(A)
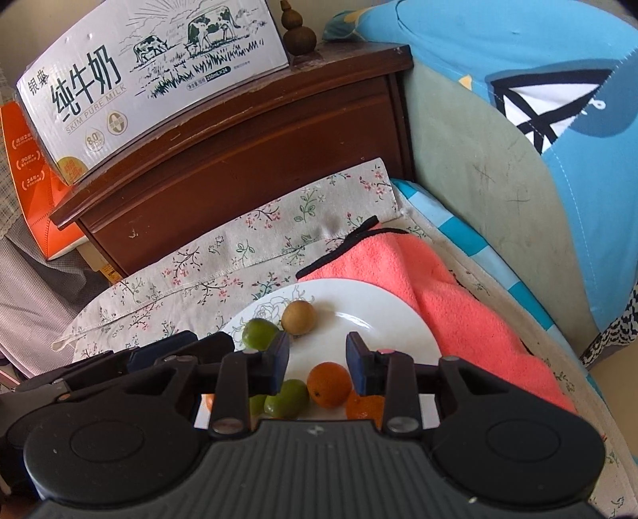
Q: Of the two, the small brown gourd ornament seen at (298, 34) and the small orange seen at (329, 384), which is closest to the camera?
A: small orange
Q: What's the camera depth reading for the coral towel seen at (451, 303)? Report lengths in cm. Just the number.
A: 20.4
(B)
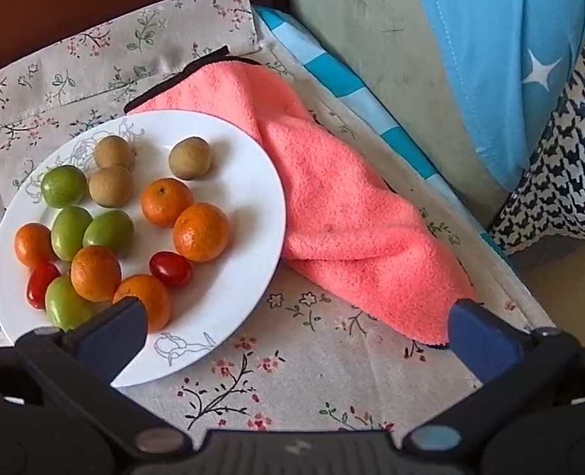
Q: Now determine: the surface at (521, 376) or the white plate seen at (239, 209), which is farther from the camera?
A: white plate seen at (239, 209)
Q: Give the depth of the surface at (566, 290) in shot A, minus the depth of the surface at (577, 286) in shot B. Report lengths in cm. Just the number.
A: -42.8
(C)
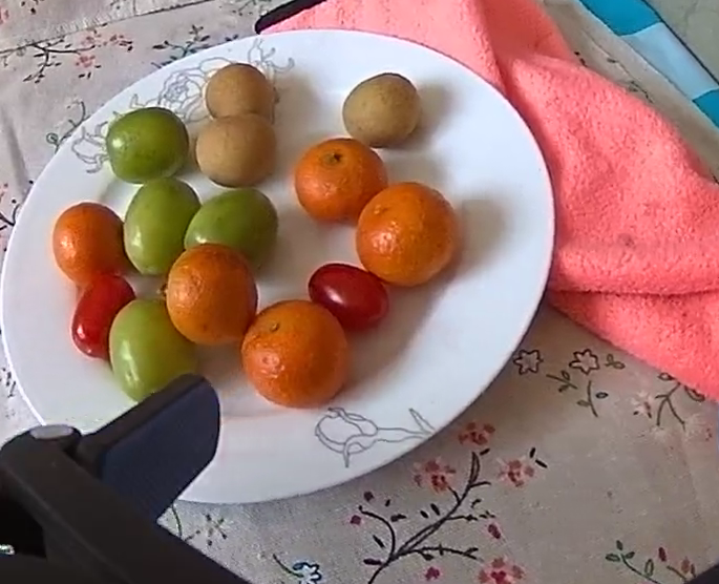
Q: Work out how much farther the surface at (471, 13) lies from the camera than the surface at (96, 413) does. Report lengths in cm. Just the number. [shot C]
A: 5.9
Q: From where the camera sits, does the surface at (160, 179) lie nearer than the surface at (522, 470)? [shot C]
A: no
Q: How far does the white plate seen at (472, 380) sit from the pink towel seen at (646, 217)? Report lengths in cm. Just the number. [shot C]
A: 8.5
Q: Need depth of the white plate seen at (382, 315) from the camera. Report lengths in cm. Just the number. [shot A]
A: 21.9
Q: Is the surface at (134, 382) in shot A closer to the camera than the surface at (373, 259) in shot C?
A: yes
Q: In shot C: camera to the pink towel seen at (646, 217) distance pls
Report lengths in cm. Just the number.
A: 25.1
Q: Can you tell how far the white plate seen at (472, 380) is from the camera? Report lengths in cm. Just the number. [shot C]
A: 22.4
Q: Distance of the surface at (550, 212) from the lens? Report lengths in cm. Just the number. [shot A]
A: 16.3
